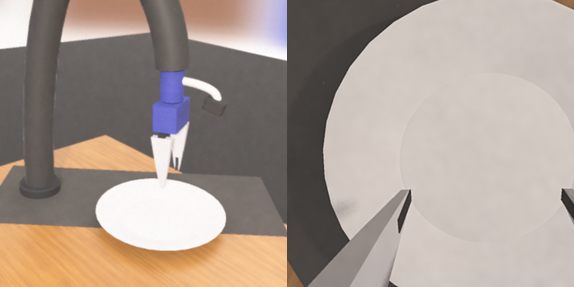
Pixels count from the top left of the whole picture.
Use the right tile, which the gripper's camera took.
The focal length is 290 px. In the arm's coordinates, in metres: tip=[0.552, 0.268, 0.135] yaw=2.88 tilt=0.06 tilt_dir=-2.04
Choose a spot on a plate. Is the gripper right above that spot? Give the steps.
Plate: pixel (491, 139)
Where the gripper would land: (477, 150)
Offset right in the image: about 0.011 m
Offset up in the image: about 0.009 m
Image right, in the arm's axes = (cos(yaw), sin(yaw)) = (cos(2.88), sin(2.88)) = (-0.966, 0.259)
Image up, in the arm's axes = (-sin(yaw), cos(yaw)) = (-0.259, -0.966)
Move = offset right * image right + offset up * image up = 0.011 * (-0.966, 0.259) + 0.009 * (-0.259, -0.966) = (-0.013, -0.006) m
Goal = tip + move = (0.552, 0.268) + (-0.013, -0.006) = (0.539, 0.262) m
Distance to move = sqrt((-0.013)^2 + (-0.006)^2) = 0.014 m
Lined up (within 0.02 m)? 0.014 < 0.02, so yes
